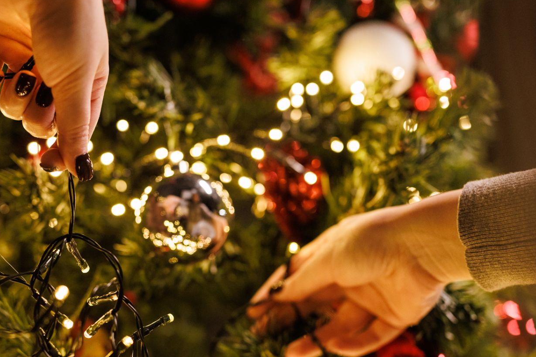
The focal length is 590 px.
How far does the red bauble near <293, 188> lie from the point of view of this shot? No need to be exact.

Around 19 inches.

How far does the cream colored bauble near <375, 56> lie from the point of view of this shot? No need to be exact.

Around 22 inches.

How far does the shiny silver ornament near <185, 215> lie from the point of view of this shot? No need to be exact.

Around 17 inches.

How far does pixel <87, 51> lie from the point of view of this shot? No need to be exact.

Around 13 inches.

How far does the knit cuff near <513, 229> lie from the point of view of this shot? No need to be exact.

Around 16 inches.

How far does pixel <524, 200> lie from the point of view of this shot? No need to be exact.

Around 16 inches.

